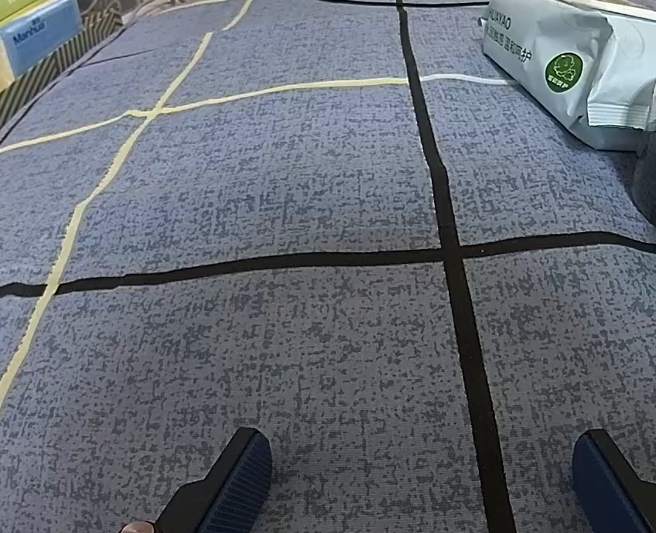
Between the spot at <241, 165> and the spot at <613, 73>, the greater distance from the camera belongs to the spot at <241, 165>.
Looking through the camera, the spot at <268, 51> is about 34 cm away.
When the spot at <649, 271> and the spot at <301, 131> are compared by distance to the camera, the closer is the spot at <649, 271>.
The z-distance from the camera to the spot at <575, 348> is 13 cm.
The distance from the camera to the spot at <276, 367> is 14 cm.
